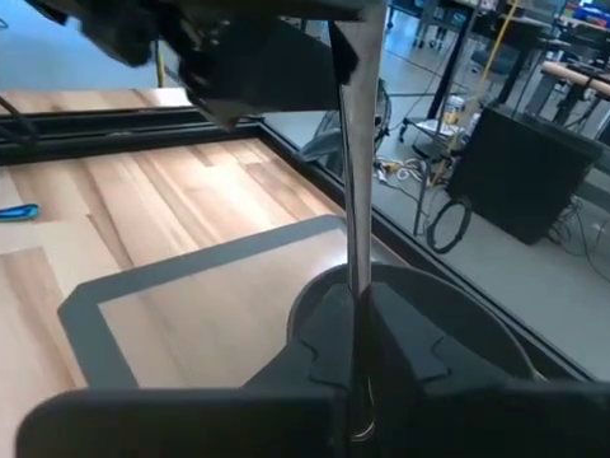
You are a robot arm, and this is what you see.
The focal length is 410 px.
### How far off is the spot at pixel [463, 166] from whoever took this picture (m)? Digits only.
2.34

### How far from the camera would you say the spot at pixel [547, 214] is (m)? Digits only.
2.12

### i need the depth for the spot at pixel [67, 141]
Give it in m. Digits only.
0.43

